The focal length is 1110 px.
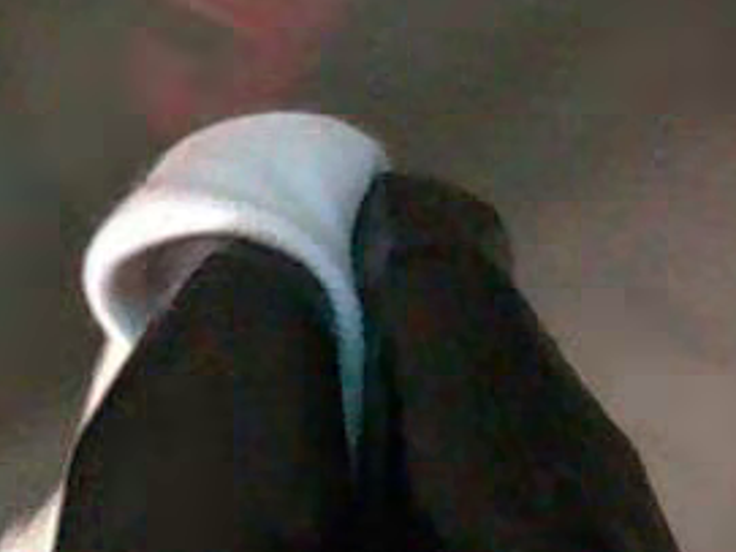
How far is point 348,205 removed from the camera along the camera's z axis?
88 mm

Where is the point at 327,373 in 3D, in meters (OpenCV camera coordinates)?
(-0.003, 0.006, 0.071)

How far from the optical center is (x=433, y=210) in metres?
0.084

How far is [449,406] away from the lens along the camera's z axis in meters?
0.067

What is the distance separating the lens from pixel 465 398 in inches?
2.63

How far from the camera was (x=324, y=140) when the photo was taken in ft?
0.307

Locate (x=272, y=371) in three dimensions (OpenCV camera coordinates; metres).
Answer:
(-0.006, 0.006, 0.068)

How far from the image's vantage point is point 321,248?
81 millimetres

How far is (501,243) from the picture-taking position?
0.279 feet

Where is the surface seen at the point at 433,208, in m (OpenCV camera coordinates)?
(0.005, -0.005, 0.084)

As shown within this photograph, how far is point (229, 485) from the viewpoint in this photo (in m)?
0.061

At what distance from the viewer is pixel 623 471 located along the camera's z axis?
0.219 ft
